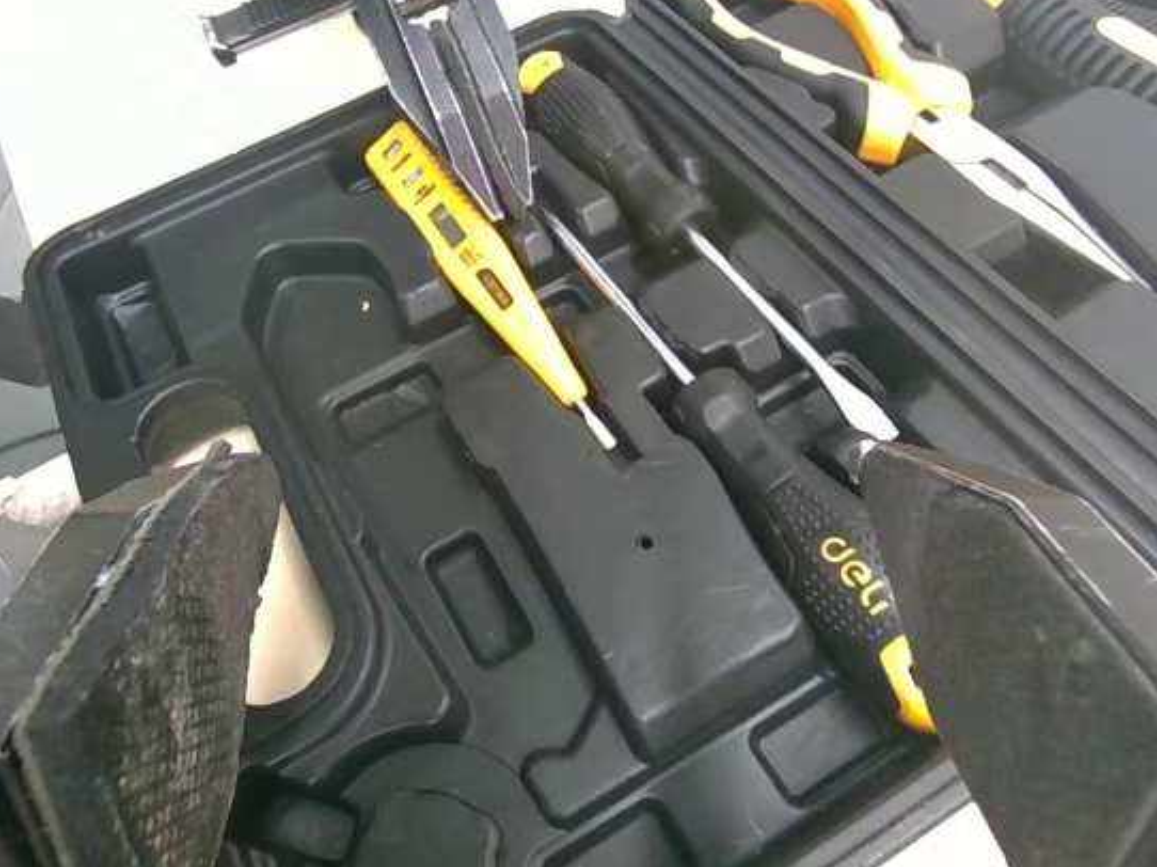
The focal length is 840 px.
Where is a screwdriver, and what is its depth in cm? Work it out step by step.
Pixel: (474, 259)
Edge pixels: (474, 307), (521, 273)
Apparent span = sqrt((521 - 474)^2 + (307 - 273)^2) = 58 px
Actual span: about 1.5 cm
Depth = focal length * actual span / apparent span = 840 * 1.5 / 58 = 21.7 cm
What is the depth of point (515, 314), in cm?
21.2
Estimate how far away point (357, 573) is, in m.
0.180
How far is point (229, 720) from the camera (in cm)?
8.0
